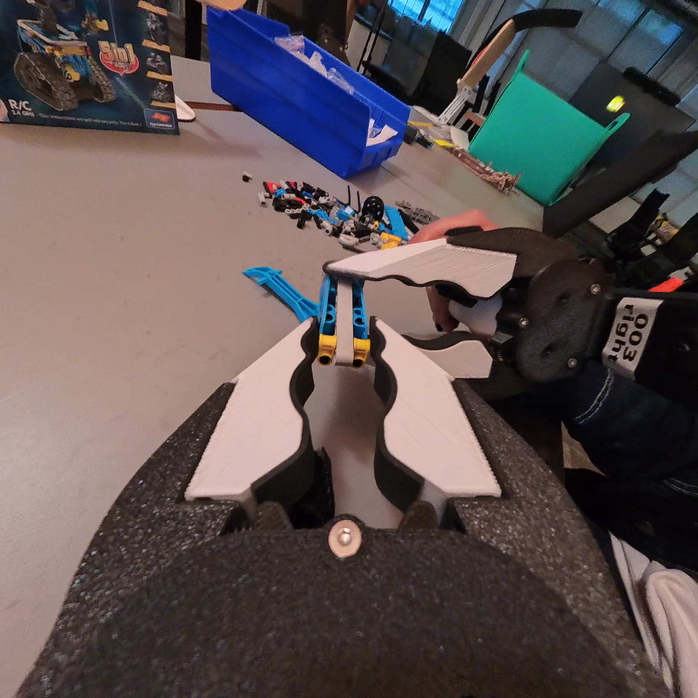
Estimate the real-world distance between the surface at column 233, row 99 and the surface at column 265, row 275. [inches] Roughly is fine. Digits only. 17
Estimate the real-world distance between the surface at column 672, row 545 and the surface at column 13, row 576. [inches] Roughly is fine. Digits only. 18
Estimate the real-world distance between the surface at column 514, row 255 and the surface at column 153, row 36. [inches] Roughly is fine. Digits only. 16
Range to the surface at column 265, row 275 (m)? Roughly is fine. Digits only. 0.24
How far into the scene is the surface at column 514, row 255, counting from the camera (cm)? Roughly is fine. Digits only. 16
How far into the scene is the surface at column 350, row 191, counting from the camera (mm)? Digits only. 459
